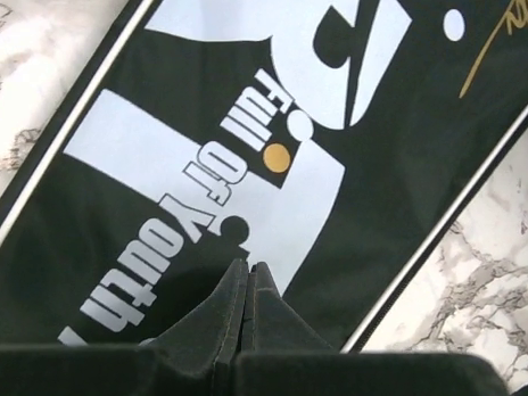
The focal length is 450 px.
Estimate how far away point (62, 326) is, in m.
0.162
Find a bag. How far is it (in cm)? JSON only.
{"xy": [293, 104], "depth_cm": 18.6}
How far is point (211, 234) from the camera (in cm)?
17.6
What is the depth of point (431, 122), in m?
0.228
